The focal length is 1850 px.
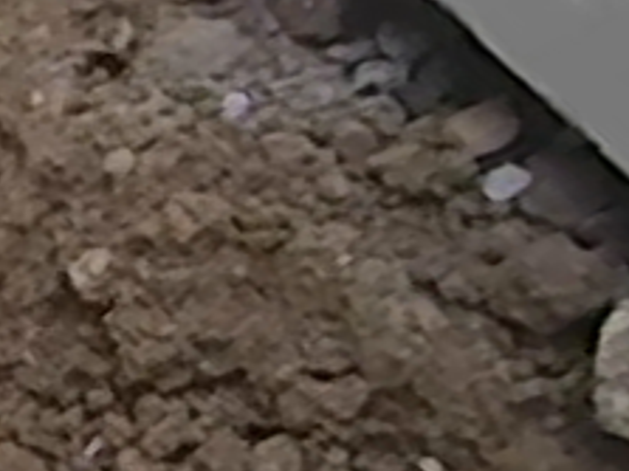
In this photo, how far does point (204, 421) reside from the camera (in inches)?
26.06

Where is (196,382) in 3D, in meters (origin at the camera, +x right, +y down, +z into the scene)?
(-0.042, 0.053, 0.664)

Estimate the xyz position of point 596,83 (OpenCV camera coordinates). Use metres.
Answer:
(0.088, -0.048, 0.607)

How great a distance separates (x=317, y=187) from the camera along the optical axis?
667mm

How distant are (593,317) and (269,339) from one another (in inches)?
4.43

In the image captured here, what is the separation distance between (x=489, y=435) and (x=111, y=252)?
0.488ft

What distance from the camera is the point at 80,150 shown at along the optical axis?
0.69m

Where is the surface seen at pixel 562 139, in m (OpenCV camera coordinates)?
(0.084, -0.032, 0.653)

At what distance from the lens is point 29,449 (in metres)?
0.67

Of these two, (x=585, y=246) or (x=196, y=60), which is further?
(x=196, y=60)

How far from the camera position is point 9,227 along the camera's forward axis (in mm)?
692

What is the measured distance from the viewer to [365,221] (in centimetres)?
65.8

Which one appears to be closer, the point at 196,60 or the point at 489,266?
the point at 489,266

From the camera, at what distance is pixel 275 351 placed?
65.3 centimetres

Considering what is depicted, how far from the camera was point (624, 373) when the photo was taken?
0.58m

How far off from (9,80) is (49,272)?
0.261 feet

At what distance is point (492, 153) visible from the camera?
667 millimetres

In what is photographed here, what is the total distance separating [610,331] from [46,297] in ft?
0.68

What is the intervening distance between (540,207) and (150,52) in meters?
0.17

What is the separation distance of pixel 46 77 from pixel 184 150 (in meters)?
0.07
